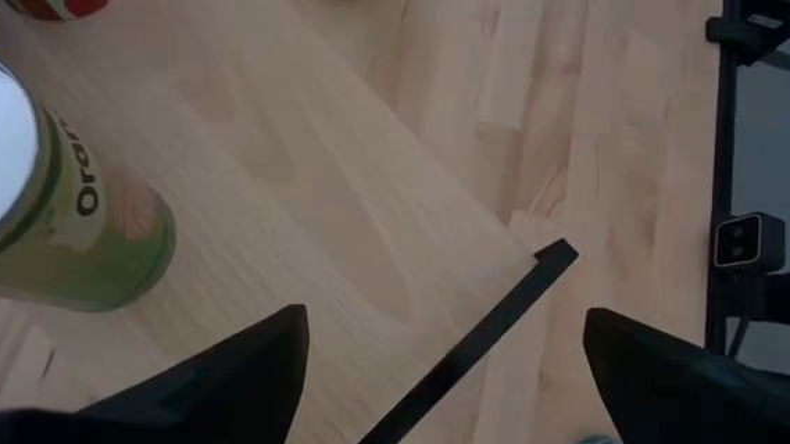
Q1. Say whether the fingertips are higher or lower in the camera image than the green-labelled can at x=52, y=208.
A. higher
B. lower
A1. B

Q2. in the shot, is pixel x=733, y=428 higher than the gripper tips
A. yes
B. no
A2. B

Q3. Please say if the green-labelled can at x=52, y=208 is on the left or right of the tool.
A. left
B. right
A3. A

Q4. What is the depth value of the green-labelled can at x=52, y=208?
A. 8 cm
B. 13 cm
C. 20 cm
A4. B

